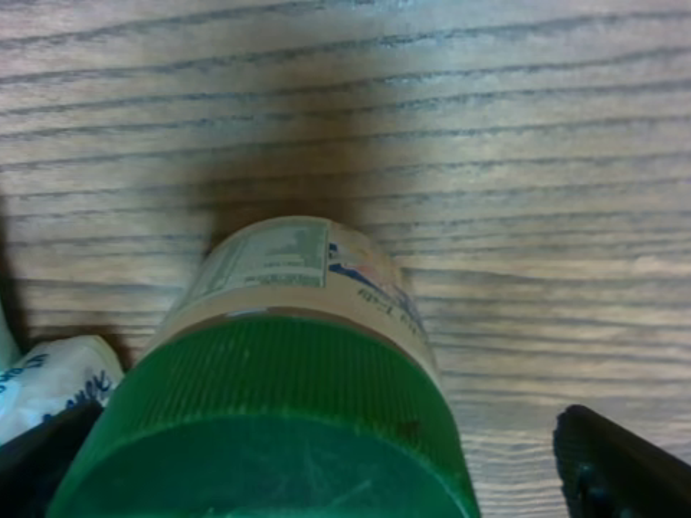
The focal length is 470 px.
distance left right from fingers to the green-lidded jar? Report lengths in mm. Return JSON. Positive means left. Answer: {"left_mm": 9}
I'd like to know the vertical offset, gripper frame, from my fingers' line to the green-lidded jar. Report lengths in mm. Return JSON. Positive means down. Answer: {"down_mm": -25}
